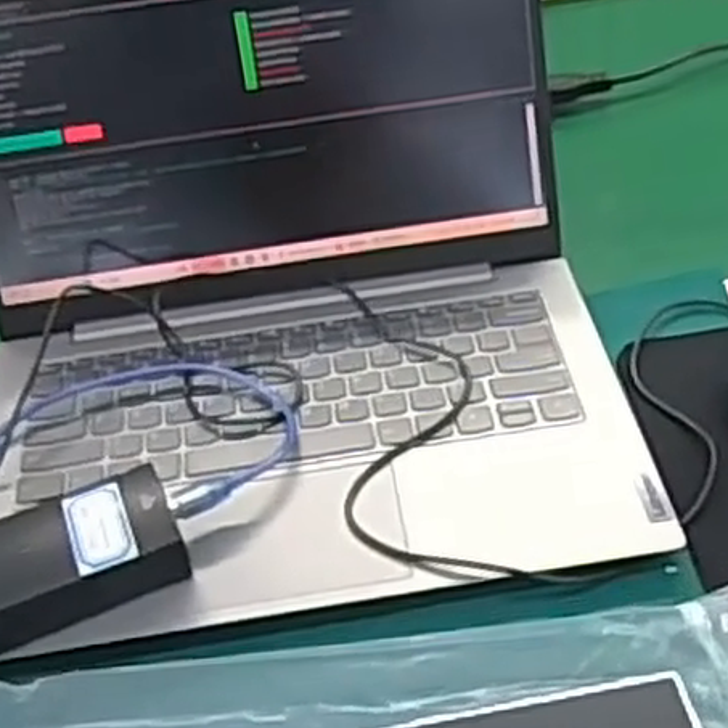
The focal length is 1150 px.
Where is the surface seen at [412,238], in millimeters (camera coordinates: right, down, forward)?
(28, -71, 649)

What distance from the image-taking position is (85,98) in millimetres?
606

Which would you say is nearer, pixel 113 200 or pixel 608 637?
pixel 608 637

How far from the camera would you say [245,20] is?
60.2 cm

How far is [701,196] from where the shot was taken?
3.743 ft

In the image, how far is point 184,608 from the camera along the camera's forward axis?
50.4 cm

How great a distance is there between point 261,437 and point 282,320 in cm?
8.5

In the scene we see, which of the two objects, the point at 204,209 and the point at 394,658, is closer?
the point at 394,658

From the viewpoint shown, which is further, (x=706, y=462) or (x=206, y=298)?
(x=206, y=298)

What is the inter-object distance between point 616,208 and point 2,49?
692mm

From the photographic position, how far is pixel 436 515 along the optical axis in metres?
0.521

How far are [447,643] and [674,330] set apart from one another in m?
0.230

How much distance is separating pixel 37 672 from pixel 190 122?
292 mm

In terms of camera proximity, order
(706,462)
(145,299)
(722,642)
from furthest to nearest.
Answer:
(145,299) → (706,462) → (722,642)

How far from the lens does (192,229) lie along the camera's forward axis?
0.633m

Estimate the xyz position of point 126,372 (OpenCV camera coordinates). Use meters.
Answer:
(-0.125, 0.004, 0.609)

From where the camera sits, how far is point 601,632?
47.1 centimetres

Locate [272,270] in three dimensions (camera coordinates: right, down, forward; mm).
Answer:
(-51, -52, 642)

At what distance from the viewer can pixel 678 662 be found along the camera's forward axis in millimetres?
462

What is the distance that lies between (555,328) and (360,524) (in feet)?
0.532

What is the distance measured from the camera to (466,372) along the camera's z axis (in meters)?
0.589

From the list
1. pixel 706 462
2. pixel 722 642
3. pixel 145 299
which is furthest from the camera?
pixel 145 299

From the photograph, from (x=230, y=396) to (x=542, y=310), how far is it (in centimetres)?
17.1
